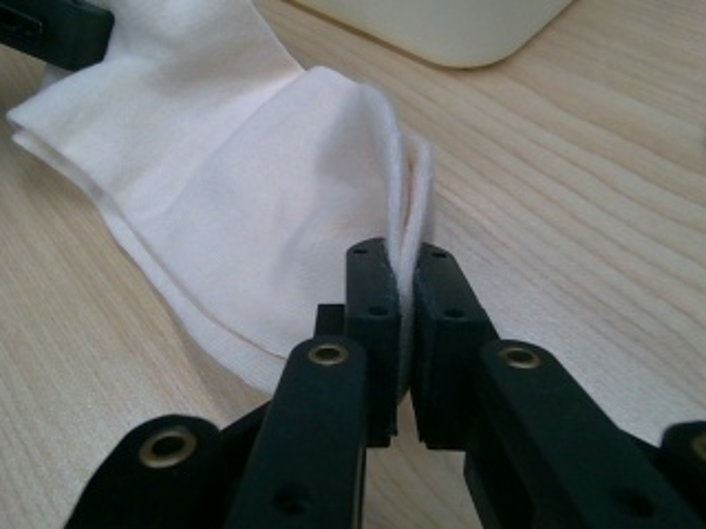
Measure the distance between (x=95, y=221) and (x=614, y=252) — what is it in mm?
163

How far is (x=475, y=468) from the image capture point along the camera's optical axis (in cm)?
7.4

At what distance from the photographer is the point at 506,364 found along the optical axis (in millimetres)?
69

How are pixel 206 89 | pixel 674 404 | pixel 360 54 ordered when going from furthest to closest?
1. pixel 360 54
2. pixel 206 89
3. pixel 674 404

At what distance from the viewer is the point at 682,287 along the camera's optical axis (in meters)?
0.124

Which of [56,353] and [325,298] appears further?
[56,353]

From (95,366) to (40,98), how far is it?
0.096 metres

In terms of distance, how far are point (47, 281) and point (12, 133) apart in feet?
0.273

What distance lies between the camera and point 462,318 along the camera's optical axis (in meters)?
0.076

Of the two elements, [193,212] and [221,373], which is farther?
[193,212]

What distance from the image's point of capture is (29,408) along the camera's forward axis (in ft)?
0.423

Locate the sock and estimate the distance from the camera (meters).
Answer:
(241, 188), 0.149 meters

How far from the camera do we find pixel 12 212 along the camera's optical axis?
6.67 inches

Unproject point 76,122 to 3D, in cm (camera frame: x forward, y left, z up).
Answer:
(16.2, 9.4, 4.8)

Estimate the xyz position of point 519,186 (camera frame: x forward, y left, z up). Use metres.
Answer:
(0.148, -0.052, 0.024)

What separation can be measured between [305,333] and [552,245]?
76 millimetres

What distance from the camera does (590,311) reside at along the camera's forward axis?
0.124 meters

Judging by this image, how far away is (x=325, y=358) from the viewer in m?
0.072
